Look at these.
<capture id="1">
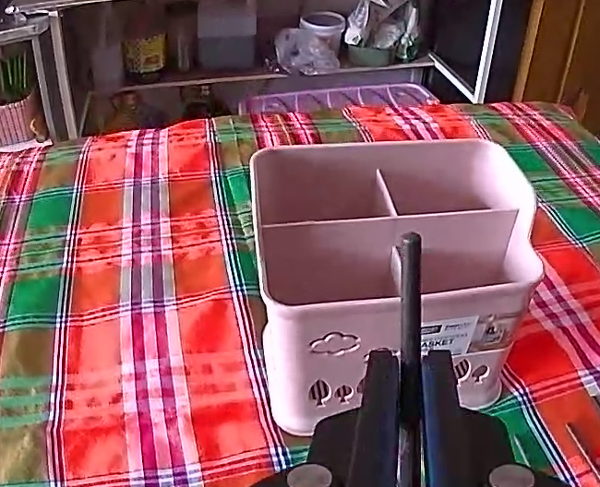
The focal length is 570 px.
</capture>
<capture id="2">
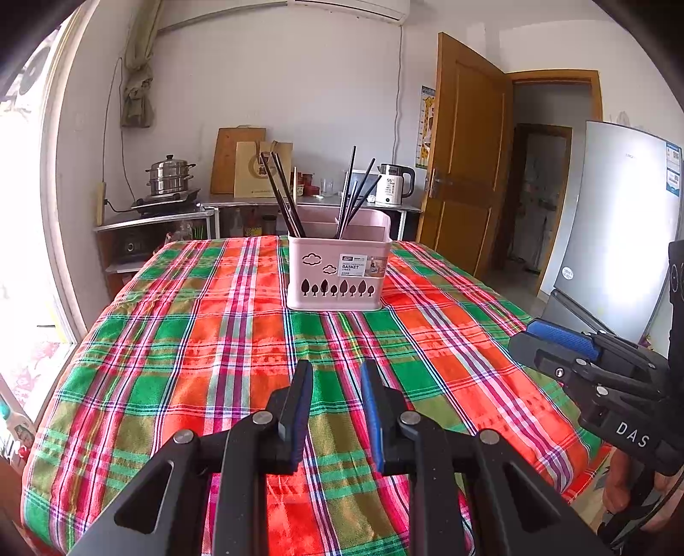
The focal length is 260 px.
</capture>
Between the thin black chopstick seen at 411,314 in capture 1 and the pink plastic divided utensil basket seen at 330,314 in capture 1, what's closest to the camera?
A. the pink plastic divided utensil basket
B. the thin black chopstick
B
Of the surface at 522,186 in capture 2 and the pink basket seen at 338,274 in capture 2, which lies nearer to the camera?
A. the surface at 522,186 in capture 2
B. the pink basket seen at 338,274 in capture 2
B
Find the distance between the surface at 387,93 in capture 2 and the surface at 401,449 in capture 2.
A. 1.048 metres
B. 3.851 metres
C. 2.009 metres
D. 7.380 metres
C
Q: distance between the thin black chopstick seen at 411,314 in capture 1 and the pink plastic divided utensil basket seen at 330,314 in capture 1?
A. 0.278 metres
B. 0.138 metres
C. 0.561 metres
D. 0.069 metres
B
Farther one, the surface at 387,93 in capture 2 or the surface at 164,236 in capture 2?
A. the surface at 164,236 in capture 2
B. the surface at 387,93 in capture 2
B
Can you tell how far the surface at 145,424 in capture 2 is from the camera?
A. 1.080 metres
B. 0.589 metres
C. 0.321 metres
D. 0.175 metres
D
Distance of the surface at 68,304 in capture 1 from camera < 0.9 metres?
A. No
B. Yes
B
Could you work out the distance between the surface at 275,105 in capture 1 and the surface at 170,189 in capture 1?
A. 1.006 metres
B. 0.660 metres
A
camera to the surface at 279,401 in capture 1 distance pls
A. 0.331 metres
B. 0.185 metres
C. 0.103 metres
A
